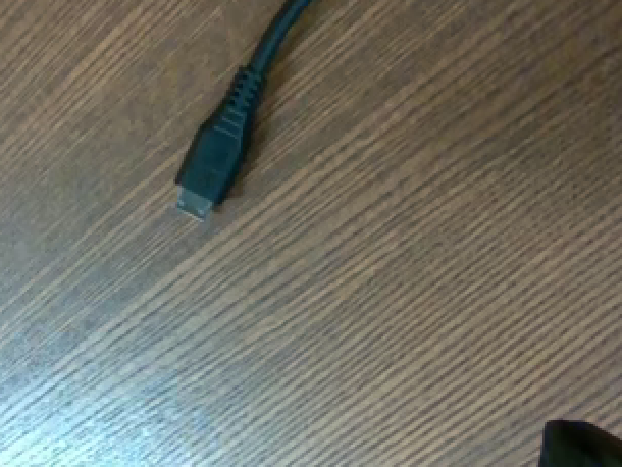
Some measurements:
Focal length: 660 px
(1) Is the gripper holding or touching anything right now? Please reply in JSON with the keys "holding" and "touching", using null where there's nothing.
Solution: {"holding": null, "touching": null}
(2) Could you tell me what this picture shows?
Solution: A black cable with a small metal-tipped connector lies on a brown wood-grain surface, with part of a dark object at the bottom right corner.
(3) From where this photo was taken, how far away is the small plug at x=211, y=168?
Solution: Approximately 7.4 in.
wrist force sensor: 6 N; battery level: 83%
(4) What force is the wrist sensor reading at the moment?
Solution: The wrist force sensor reads 6 N.
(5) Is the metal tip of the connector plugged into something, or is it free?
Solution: Free, not plugged in
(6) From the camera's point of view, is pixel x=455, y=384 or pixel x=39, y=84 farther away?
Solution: Pixel x=39, y=84.
